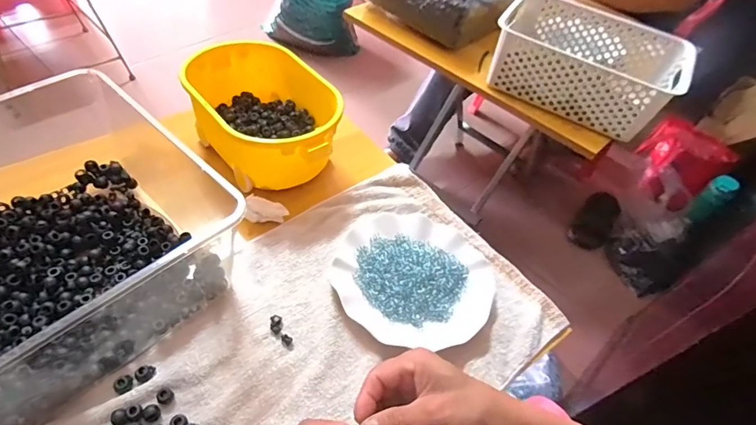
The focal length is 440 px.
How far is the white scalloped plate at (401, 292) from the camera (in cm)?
52.0
